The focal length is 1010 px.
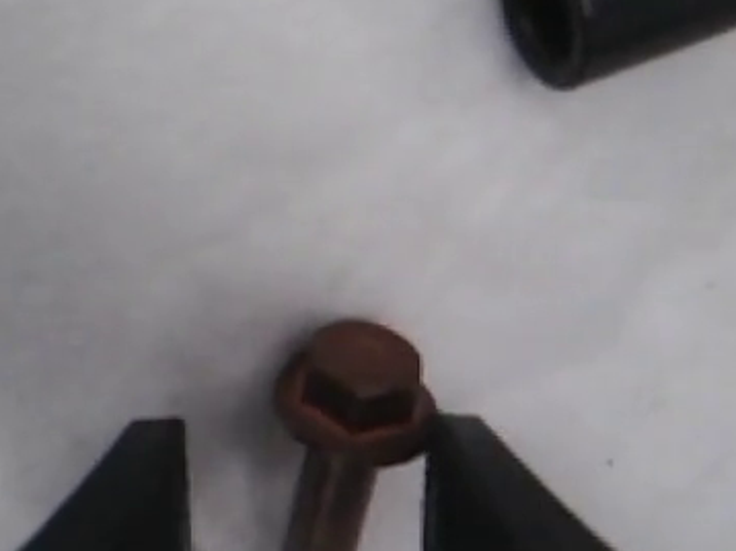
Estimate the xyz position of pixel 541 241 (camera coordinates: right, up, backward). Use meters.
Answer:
(0.022, 0.004, -0.133)

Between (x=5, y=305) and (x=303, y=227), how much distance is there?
0.035m

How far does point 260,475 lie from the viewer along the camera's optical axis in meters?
0.135

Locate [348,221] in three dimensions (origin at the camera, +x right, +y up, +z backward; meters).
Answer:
(-0.002, 0.006, -0.120)

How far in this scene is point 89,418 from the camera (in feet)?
0.396

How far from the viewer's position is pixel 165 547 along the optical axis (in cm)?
10.3

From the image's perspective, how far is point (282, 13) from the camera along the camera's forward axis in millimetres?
105

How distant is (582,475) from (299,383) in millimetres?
60

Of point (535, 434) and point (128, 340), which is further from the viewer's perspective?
point (535, 434)

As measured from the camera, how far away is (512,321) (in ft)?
0.454

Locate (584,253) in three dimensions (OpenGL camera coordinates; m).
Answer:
(0.029, 0.003, -0.137)

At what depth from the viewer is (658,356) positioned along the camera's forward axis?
153 millimetres

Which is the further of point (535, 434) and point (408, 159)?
point (535, 434)

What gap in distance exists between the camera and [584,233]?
0.135m

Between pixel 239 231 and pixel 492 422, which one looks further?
pixel 492 422

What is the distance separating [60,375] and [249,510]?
35 millimetres

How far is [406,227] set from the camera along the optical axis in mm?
124

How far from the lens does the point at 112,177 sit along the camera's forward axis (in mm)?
106

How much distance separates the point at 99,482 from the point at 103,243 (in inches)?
1.04

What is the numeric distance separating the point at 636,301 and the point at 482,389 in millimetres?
25
